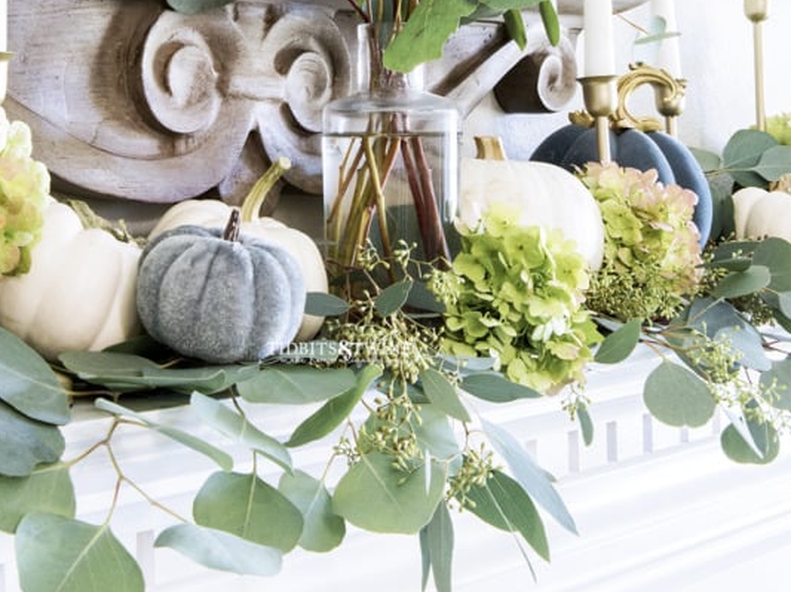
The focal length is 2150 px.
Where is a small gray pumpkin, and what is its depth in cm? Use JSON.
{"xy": [220, 294], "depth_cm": 112.3}
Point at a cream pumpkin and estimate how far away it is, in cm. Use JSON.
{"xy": [257, 232], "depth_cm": 126.0}
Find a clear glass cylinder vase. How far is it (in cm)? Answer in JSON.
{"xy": [388, 172], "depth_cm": 130.9}
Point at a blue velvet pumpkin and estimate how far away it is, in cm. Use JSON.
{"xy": [634, 155], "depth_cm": 154.1}
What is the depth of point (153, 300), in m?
1.14
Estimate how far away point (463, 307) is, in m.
1.25
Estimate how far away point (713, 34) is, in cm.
202.0
